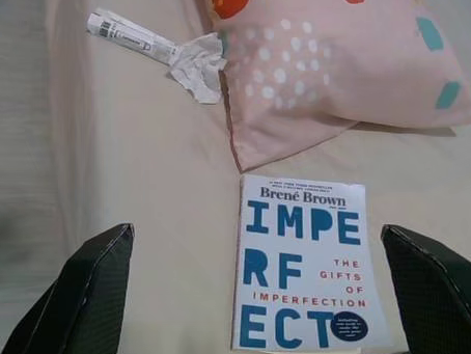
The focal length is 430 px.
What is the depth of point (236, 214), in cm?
49.4
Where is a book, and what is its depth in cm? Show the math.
Location: (304, 263)
Edge pixels: (238, 266), (372, 274)
Apparent size = √((372 − 238)² + (274 − 266)²) = 134 px
Actual size ≈ 14.8 cm
Depth = focal length × actual size / apparent size = 430 × 14.8 / 134 = 47.5 cm
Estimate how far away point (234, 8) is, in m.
0.54
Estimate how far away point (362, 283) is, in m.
0.46
